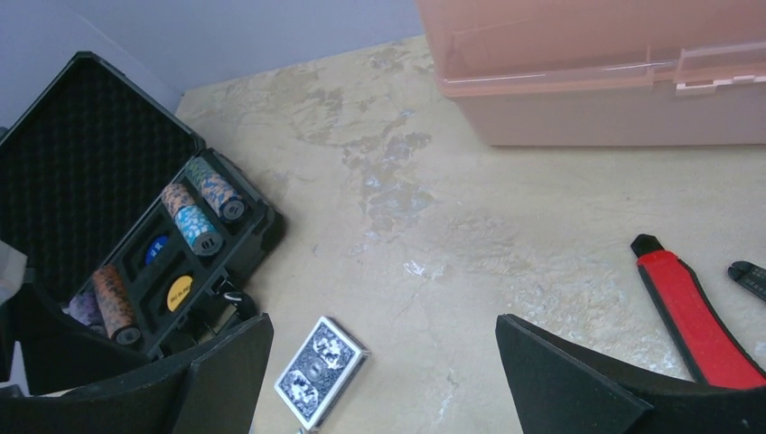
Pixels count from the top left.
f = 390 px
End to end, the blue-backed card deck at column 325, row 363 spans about 9.2cm.
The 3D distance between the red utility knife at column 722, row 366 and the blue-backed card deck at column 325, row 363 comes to 31.8cm.
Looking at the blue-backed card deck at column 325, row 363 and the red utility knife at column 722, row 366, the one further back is the blue-backed card deck.
